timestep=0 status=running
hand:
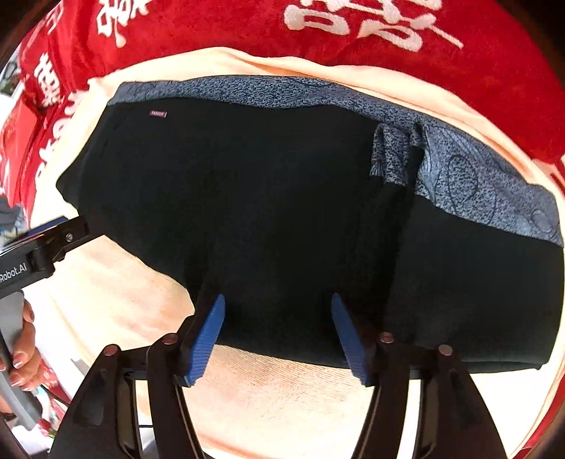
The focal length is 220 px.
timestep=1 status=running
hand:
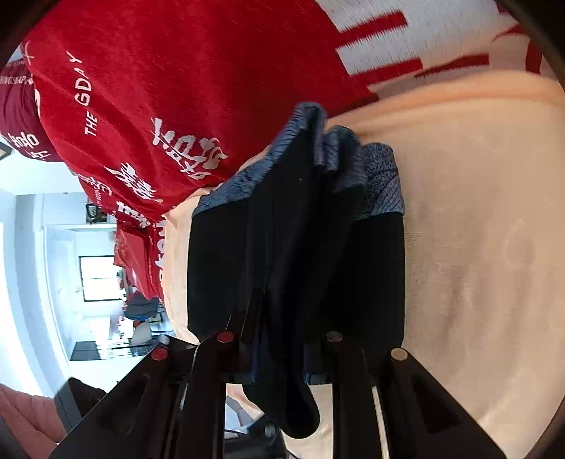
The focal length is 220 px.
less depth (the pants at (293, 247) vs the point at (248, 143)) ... pants at (293, 247)
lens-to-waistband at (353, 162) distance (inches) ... 5
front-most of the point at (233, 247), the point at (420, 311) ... point at (420, 311)
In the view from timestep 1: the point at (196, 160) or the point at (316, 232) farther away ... point at (196, 160)
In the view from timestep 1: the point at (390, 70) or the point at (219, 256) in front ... point at (390, 70)
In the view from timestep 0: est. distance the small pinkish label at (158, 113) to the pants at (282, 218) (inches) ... 7
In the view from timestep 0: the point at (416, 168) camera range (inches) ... 4
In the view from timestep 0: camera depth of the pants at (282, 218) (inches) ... 5
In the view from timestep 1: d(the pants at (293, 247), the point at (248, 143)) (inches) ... 7
